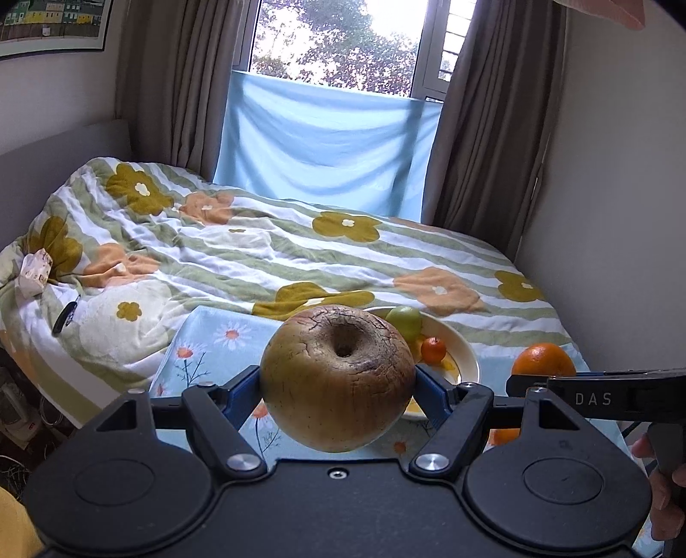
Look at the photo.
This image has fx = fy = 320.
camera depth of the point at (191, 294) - 79.0 centimeters
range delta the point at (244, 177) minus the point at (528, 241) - 25.3 centimeters
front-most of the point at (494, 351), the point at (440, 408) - the point at (440, 408)
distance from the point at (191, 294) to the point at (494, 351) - 81.3 centimeters
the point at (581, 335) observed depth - 94.2 centimeters
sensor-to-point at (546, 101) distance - 108.2 centimeters
